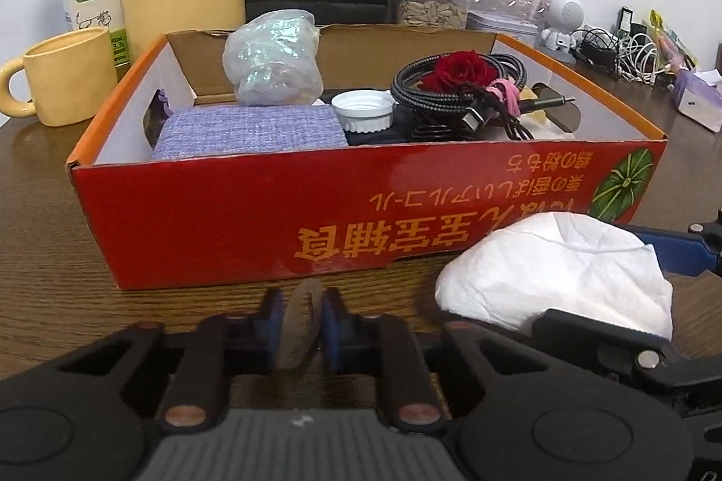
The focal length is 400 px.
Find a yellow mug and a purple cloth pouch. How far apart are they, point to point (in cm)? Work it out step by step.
Yellow mug: pixel (66, 83), depth: about 31.5 cm
Purple cloth pouch: pixel (248, 129), depth: about 20.8 cm
Offset in the image plane: about 20.5 cm
Depth offset = 31.5 - 20.8 = 10.7 cm
Straight-line distance = sqrt(offset in the image plane^2 + depth offset^2) = sqrt(20.5^2 + 10.7^2) = 23.1 cm
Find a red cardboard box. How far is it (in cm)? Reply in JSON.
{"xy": [226, 217], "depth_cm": 15.5}
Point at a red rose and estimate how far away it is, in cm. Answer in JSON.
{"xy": [456, 78], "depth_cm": 21.2}
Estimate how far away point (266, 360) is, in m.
0.093
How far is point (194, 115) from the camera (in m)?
0.220
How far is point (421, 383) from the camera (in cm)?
6.8
